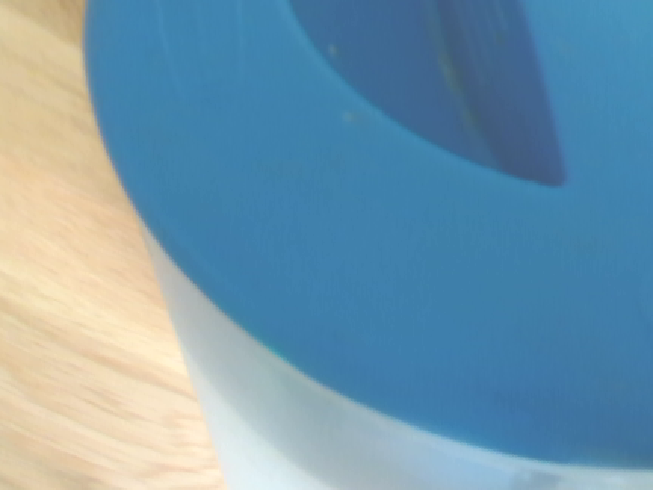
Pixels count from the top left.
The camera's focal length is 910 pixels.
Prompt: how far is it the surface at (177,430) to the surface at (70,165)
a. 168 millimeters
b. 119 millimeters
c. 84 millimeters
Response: b

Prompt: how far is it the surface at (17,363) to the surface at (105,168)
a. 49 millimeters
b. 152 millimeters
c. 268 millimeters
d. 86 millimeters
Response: d

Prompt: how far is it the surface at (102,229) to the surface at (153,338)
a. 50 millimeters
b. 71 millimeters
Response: a

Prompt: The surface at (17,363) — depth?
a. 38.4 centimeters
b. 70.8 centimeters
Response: a

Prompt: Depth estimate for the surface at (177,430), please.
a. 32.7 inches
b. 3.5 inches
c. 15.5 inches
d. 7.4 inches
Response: c

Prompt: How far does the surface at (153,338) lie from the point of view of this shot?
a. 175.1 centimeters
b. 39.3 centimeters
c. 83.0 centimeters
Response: b

